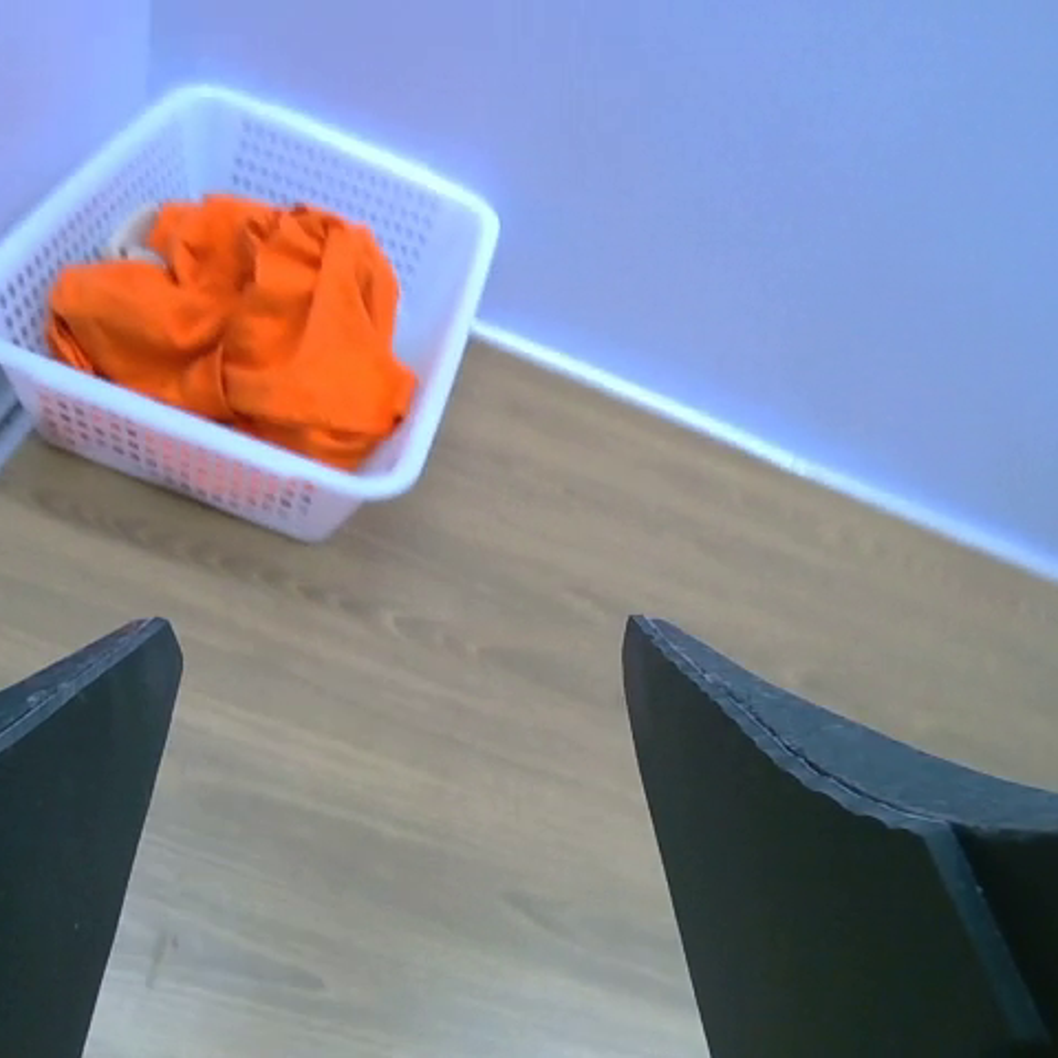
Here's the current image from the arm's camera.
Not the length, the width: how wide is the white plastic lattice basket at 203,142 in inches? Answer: 10.4 inches.
